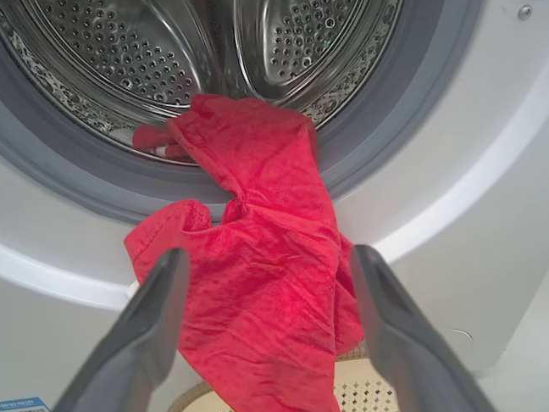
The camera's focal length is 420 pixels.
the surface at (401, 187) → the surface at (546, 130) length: 4.0 in
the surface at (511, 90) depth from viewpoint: 10.4 in
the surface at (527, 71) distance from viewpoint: 10.0 in
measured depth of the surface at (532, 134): 11.1 in
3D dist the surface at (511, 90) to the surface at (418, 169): 3.0 in
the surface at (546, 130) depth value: 11.0 in
